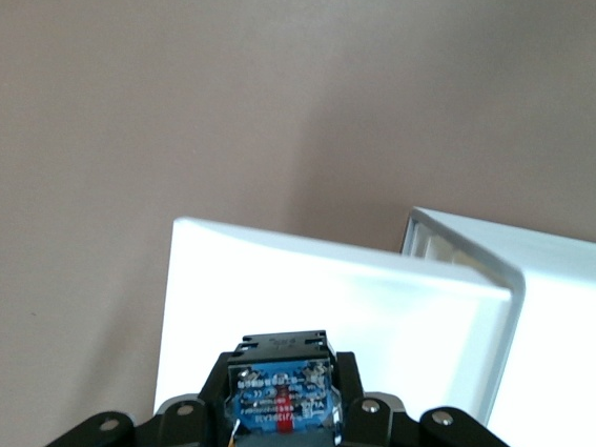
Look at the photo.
- Which has the larger distance to the camera, the spot at <86, 374> or the spot at <408, 24>?
- The spot at <86, 374>
- Depth estimate for the spot at <192, 95>, please. I need it in meters.
- 0.484 m
- What distance is the spot at <128, 6> from the camera at in meters?
- 0.468 m
- What's the camera depth reading for the spot at <283, 174> in meters?
- 0.498 m
- I'd like to know the distance between the spot at <192, 95> and the spot at <128, 6>. I need it in meters.
- 0.119 m
- Would you say the spot at <0, 320> sits under 1 m away from the camera? Return a boolean.
- True
